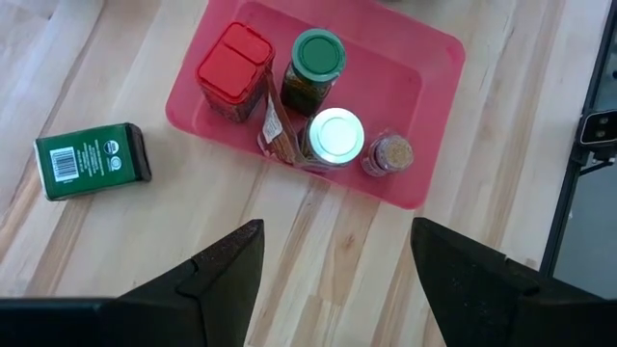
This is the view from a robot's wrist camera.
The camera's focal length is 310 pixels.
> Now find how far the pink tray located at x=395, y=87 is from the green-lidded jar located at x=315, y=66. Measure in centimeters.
roughly 16.3 centimeters
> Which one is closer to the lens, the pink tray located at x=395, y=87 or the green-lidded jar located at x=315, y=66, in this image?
the green-lidded jar
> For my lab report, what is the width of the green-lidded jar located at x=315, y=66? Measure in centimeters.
roughly 3.8 centimeters
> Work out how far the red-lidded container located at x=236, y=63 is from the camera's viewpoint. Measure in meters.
roughly 0.261 meters
